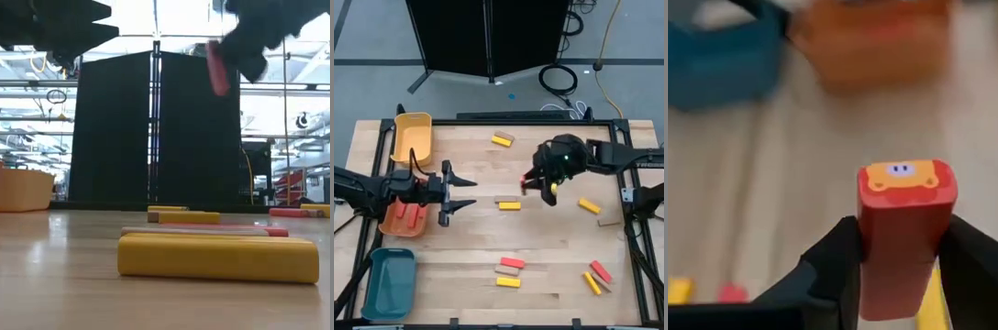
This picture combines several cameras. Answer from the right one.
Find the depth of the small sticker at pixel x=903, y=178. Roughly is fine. Roughly 9 cm from the viewpoint.
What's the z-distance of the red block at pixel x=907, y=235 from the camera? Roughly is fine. Depth: 9 cm.
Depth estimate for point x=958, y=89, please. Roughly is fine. Estimated at 43 cm.
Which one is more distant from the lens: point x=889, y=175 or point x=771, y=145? It would be point x=771, y=145.
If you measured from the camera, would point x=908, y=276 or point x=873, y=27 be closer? It's point x=908, y=276.
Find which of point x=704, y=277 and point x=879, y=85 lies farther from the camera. It's point x=879, y=85.
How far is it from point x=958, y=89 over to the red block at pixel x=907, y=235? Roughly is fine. It comes to 39 cm.
